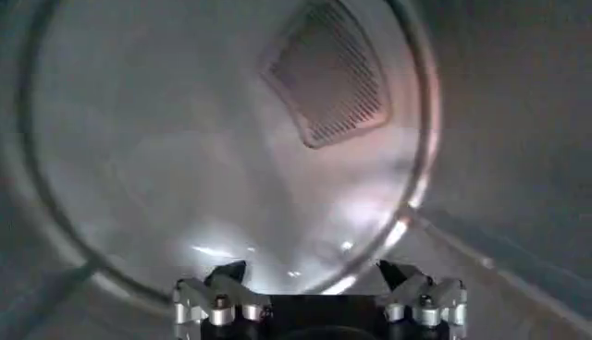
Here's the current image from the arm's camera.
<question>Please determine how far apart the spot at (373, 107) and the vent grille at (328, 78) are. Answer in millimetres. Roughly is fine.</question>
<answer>89 mm</answer>
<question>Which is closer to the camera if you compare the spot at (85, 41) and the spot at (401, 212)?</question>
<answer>the spot at (85, 41)</answer>
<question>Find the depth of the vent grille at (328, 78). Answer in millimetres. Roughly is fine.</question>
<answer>489 mm</answer>
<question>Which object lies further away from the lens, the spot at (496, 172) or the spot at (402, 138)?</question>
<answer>the spot at (402, 138)</answer>
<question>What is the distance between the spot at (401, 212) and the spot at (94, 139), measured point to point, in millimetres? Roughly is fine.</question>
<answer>507 mm</answer>
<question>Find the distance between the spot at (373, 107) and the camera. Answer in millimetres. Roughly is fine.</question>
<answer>509 mm</answer>
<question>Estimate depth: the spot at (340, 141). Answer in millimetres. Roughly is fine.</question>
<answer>518 mm</answer>
